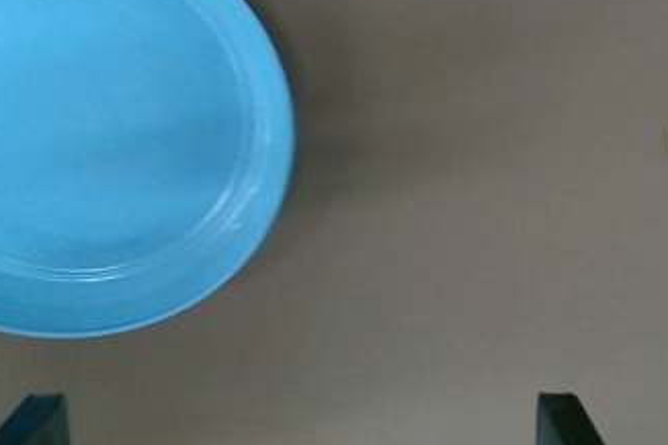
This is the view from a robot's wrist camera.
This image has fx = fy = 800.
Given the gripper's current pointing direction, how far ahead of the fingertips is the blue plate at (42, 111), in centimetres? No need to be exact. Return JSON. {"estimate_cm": 18}
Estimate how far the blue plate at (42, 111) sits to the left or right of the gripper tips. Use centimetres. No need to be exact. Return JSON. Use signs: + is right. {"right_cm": -13}
